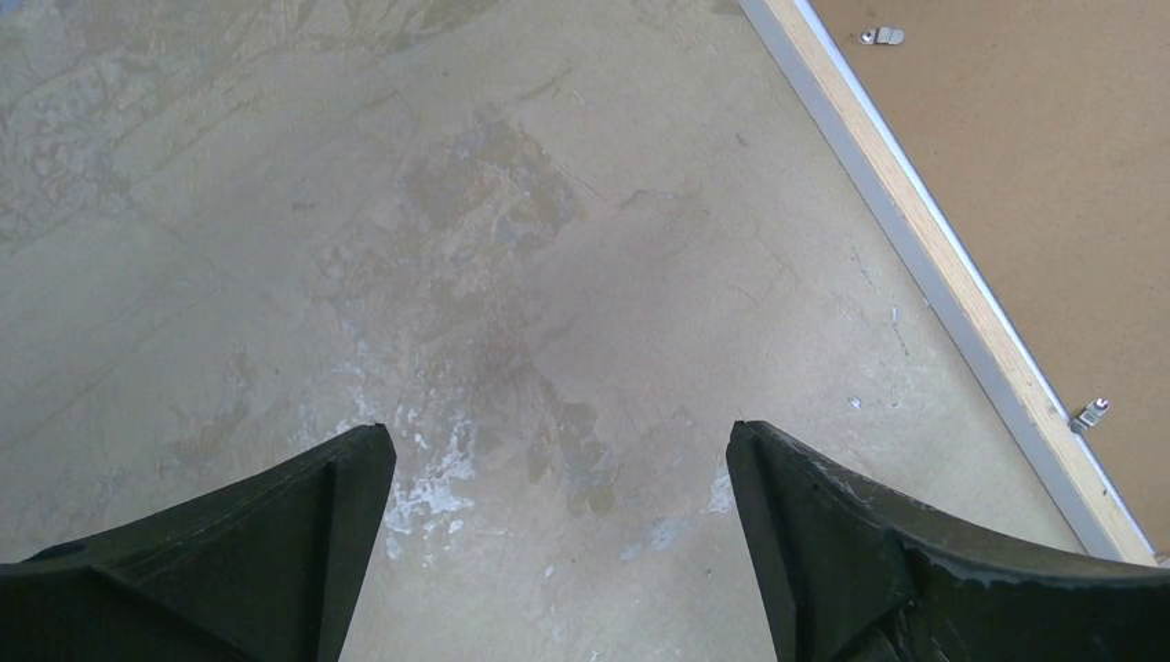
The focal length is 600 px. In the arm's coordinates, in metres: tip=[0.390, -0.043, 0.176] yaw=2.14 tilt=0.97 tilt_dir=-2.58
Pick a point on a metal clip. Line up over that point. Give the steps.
Metal clip: pixel (1094, 410)
Where the gripper would land: (572, 428)
Offset right in the picture: about 0.284 m
Offset up in the picture: about 0.010 m
Picture right, in the arm's axes = (cos(yaw), sin(yaw)) = (cos(2.14), sin(2.14)) = (-0.539, 0.842)
Picture up, in the arm's axes = (-sin(yaw), cos(yaw)) = (-0.842, -0.539)
Move = offset right * picture right + offset up * picture up = 0.284 * (-0.539, 0.842) + 0.010 * (-0.842, -0.539) = (-0.161, 0.234) m
Goal = tip + move = (0.390, -0.043) + (-0.161, 0.234) = (0.229, 0.191) m
Distance to move = sqrt((-0.161)^2 + 0.234^2) = 0.284 m
Lined up before moving (within 0.02 m)? 0.284 >= 0.02, so no
